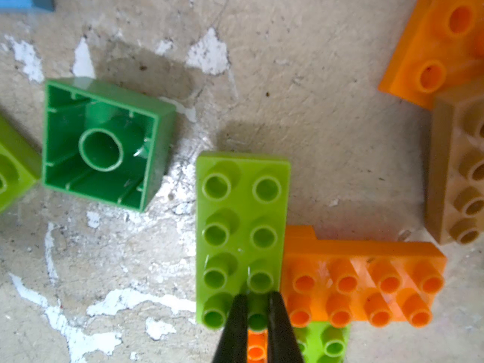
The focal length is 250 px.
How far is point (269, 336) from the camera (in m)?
0.078
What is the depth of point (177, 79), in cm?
9.2
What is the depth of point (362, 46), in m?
0.090
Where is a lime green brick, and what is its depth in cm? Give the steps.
Pixel: (244, 183)
Opposite edges: (235, 294), (243, 154)
Span in pixels = sqrt((243 - 235)^2 + (294 - 154)^2) = 140 px
Physical span ≈ 4.8 cm
Distance = focal length * physical span / span in pixels = 250 * 4.8 / 140 = 8.6 cm
